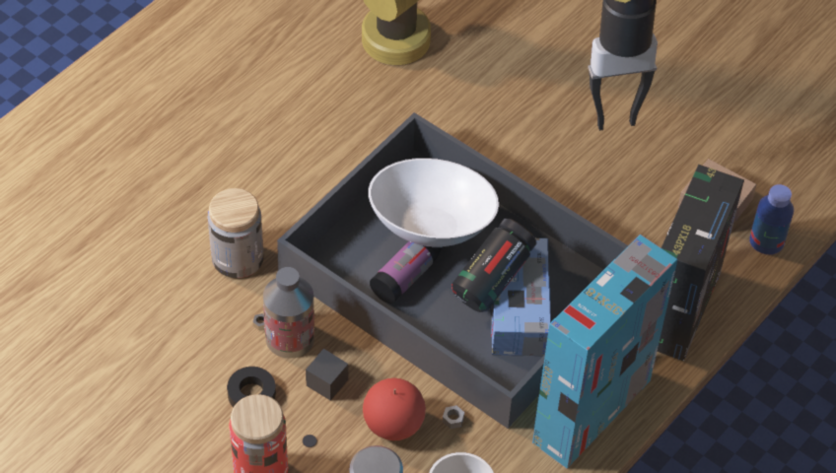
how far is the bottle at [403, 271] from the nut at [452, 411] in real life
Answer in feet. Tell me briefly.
~0.7 ft
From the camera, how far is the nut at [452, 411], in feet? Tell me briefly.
Roughly 8.5 ft.
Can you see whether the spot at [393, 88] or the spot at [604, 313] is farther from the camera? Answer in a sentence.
It's the spot at [393, 88].
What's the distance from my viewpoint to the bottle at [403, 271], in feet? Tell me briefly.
Estimated at 8.8 ft.
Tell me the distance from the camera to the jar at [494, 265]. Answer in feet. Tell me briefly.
Maybe 8.6 ft.
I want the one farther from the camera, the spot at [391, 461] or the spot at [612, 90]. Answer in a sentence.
The farther one is the spot at [612, 90].
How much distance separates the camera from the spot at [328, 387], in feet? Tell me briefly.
8.5 ft.
